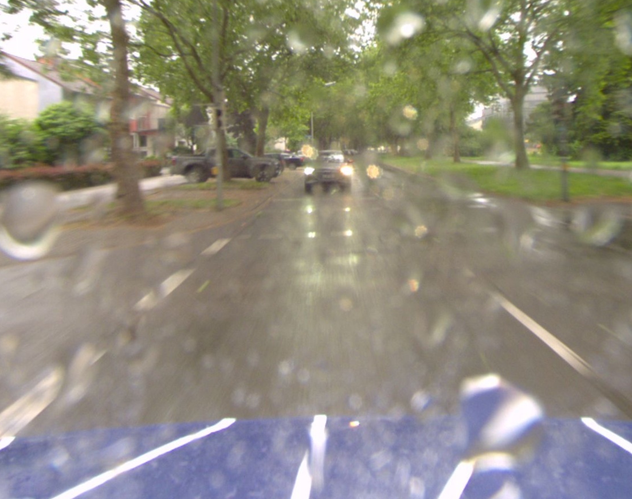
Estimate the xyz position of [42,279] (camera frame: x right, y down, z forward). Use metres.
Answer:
(-3.98, 0.39, 7.84)

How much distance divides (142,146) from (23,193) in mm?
28539

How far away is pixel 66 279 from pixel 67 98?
102 ft

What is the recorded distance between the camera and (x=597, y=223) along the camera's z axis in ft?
37.8

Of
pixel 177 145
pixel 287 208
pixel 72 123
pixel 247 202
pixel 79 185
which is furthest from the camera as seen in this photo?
pixel 177 145

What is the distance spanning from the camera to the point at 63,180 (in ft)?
69.7

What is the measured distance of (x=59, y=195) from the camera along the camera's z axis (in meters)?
20.0

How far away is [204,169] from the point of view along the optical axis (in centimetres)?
2515

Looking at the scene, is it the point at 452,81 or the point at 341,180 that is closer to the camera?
the point at 341,180

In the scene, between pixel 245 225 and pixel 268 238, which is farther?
pixel 245 225

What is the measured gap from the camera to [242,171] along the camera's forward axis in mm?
25109

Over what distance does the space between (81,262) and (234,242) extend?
2692 millimetres

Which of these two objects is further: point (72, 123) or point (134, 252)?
point (72, 123)

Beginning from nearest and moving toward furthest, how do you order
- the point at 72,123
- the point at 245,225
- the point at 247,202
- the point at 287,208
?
the point at 245,225 → the point at 287,208 → the point at 247,202 → the point at 72,123

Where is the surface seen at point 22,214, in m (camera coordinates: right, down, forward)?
(-8.36, -1.05, 14.99)

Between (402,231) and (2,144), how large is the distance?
2170 centimetres

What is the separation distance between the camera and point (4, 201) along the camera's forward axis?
17.8 metres

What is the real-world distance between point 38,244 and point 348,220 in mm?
6873

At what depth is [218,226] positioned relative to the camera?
12549 millimetres

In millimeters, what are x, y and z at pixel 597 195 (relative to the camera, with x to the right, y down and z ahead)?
(8196, -1599, 15065)

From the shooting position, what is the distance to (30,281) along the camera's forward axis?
7.88 meters

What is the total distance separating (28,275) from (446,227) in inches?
316

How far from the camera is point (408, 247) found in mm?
9237
